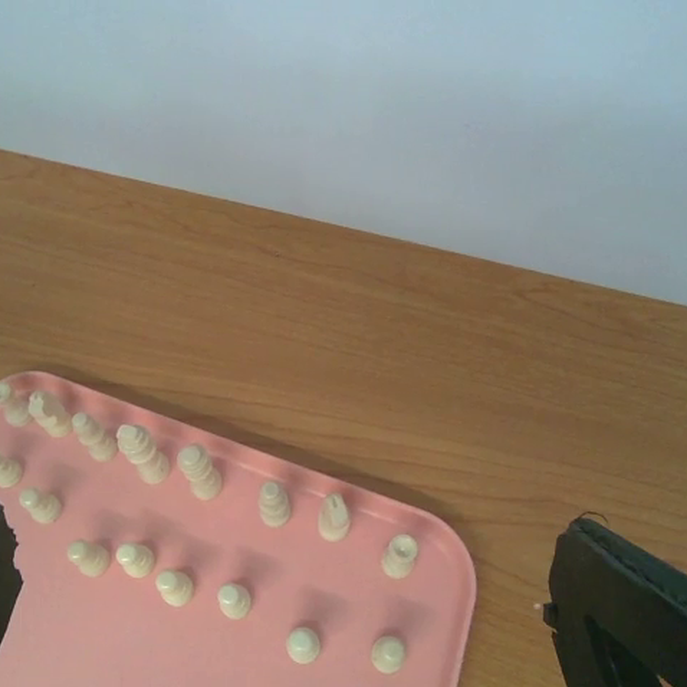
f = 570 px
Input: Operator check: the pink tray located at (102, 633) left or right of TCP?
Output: left
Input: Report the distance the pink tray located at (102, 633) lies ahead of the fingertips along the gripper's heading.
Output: 4.6 inches
